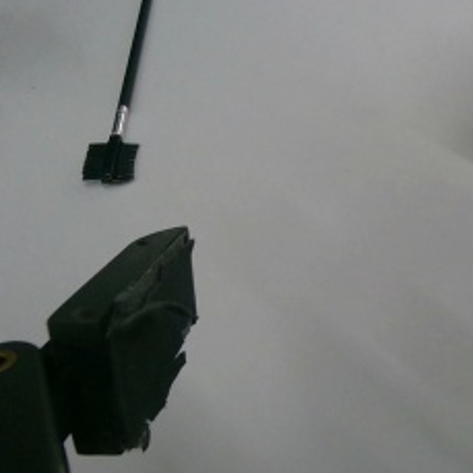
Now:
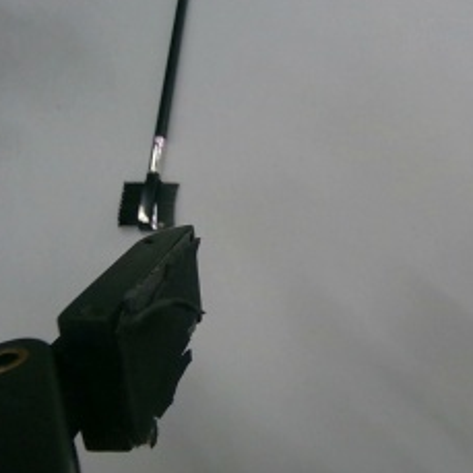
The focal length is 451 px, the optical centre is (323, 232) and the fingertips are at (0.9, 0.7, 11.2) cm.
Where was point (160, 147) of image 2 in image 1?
[124, 114]
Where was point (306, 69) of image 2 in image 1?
[256, 49]
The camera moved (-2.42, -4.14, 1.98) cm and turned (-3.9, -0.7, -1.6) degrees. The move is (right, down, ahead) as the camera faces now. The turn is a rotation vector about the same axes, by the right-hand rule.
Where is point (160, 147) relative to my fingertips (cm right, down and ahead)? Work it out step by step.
In image 1: (124, 114)
Lens distortion: small
Without the rotation = (124, 114) rotated by (3.9, 0.7, 1.6) degrees = (130, 76)
Shift in y = 76 - 147 = -71 px
Pixels from centre = 76 - 232 = -156 px
Depth = (focal length * move down - pixels from centre * move ahead) / shift = (451 * (-4.14) - (-156) * 1.98) / (-71) = (-1867.14 - (-308.88)) / (-71) = -1558.26 / (-71) = 21.9 cm
Right of the camera = (x - centre x) * depth / focal length = (160 - 323) * 21.9 / 451 = -7.9 cm
Down from the camera = (y - centre y) * depth / focal length = (147 - 232) * 21.9 / 451 = -4.1 cm
Offset = (right, down, depth) - fingertips = (-7.9, -4.1, 21.9) - (0.9, 0.7, 11.2) = (-8.8, -4.8, 10.7) cm
If I closed now, would that point be between the fingertips? no
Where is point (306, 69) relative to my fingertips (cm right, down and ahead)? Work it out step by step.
In image 1: (256, 49)
Lens distortion: small
Without the rotation = (256, 49) rotated by (3.9, 0.7, 1.6) degrees = (265, 11)
Shift in y = 11 - 69 = -58 px
Pixels from centre = 11 - 232 = -221 px
Depth = (focal length * move down - pixels from centre * move ahead) / shift = (451 * (-4.14) - (-221) * 1.98) / (-58) = (-1867.14 - (-437.58)) / (-58) = -1429.56 / (-58) = 24.6 cm
Right of the camera = (x - centre x) * depth / focal length = (306 - 323) * 24.6 / 451 = -0.9 cm
Down from the camera = (y - centre y) * depth / focal length = (69 - 232) * 24.6 / 451 = -8.9 cm
Offset = (right, down, depth) - fingertips = (-0.9, -8.9, 24.6) - (0.9, 0.7, 11.2) = (-1.8, -9.6, 13.4) cm
If I closed now, would that point be between the fingertips? no
